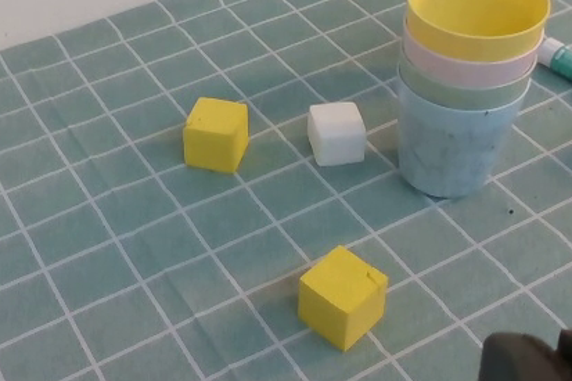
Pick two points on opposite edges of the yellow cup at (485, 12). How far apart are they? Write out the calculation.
True span ~ 7.7 cm
Edge pixels: (407, 12), (549, 12)
Span in pixels = 549 - 407 = 142 px
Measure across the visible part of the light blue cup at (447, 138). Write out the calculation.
True span ~ 6.4 cm
Edge pixels: (398, 134), (503, 144)
Span in pixels = sqrt((503 - 398)**2 + (144 - 134)**2) = 105 px
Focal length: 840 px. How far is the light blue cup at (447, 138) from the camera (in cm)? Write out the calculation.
Distance from the camera = focal length * true span / span in pixels = 840 * 6.4 / 105 = 51.2 cm
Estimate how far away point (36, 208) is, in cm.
57.2
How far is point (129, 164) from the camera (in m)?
0.600
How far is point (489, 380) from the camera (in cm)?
10.9
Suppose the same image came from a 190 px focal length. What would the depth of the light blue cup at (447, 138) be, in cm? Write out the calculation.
Distance from the camera = focal length * true span / span in pixels = 190 * 6.4 / 105 = 11.6 cm
